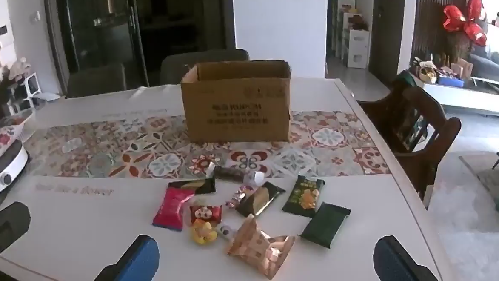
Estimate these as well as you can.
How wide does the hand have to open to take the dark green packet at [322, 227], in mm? Edge to edge, the dark green packet at [322, 227] spans 43 mm.
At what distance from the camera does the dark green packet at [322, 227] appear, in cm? Looking through the camera, the dark green packet at [322, 227] is about 37 cm away.
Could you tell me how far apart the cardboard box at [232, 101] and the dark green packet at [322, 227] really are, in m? Taking depth into account, the cardboard box at [232, 101] and the dark green packet at [322, 227] are 0.31 m apart.
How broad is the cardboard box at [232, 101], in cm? The width of the cardboard box at [232, 101] is 22 cm.
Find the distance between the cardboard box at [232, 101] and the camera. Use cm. Seen from the camera, the cardboard box at [232, 101] lies at a depth of 52 cm.
